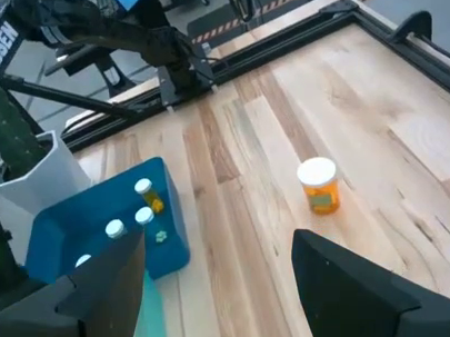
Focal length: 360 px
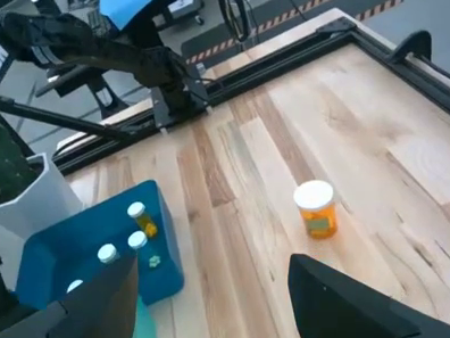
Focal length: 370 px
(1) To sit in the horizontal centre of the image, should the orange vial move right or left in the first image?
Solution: Left.
